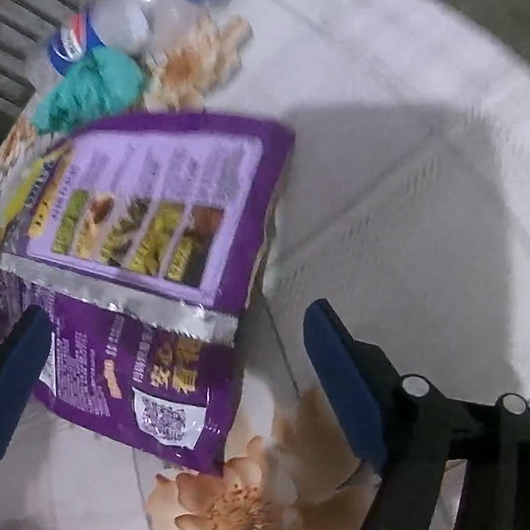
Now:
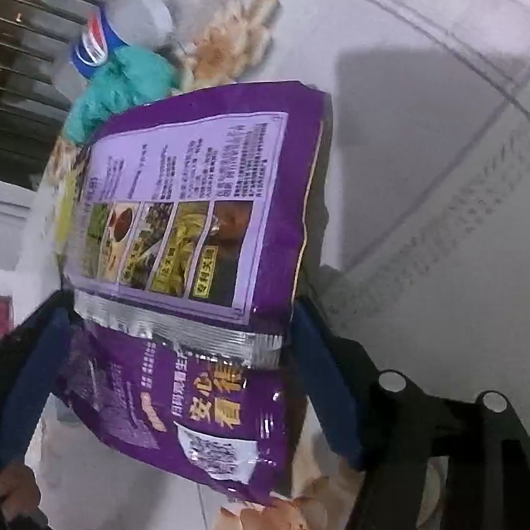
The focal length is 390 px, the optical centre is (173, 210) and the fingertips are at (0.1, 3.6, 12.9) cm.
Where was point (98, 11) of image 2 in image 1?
[80, 10]
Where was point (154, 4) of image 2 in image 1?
[134, 12]
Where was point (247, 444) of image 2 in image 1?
[198, 410]
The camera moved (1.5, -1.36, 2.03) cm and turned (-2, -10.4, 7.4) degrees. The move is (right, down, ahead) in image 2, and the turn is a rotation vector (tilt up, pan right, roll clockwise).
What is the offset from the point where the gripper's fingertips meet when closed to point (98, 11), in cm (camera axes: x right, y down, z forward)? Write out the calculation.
In image 1: (80, 10)
Lens distortion: too large to triangulate
Depth by eye ≈ 27.3 cm
Right of the camera ≈ -5.9 cm
Down from the camera ≈ -15.6 cm
From the fingertips = (right, down, depth) - fingertips = (-5.9, -15.6, 27.3) - (0.1, 3.6, 12.9) = (-6.0, -19.2, 14.4) cm
Between the fingers? no
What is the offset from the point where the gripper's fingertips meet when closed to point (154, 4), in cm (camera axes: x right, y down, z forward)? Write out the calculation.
In image 1: (134, 12)
Lens distortion: too large to triangulate
Depth by eye ≈ 24.4 cm
Right of the camera ≈ -1.4 cm
Down from the camera ≈ -14.4 cm
From the fingertips = (right, down, depth) - fingertips = (-1.4, -14.4, 24.4) - (0.1, 3.6, 12.9) = (-1.5, -18.0, 11.5) cm
Between the fingers? no
